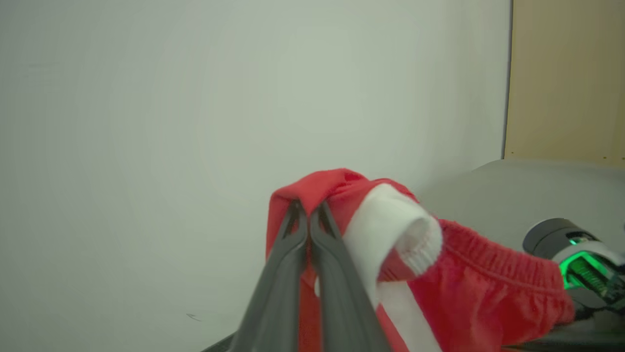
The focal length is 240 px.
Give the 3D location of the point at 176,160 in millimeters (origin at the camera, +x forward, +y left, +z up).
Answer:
(623, 357, 41)

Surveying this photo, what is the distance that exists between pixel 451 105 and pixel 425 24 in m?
0.403

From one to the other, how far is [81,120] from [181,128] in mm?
207

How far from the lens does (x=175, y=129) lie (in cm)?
61.3

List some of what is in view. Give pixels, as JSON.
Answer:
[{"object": "red cloth", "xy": [440, 274]}]

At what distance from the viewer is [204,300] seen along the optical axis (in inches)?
27.15

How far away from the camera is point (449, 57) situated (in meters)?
1.068

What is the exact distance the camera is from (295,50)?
2.429ft

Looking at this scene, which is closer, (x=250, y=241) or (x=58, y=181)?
(x=58, y=181)

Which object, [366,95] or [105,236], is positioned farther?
[366,95]

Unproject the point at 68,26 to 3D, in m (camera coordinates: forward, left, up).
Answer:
(0.483, 0.525, 0.323)

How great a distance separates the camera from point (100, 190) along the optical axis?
21.54 inches

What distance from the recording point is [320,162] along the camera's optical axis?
83.9 centimetres

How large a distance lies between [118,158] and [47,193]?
0.533ft

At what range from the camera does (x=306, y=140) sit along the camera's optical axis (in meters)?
0.803

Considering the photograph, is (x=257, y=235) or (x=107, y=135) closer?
(x=107, y=135)

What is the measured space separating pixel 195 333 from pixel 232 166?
52.1cm

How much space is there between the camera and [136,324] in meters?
0.601
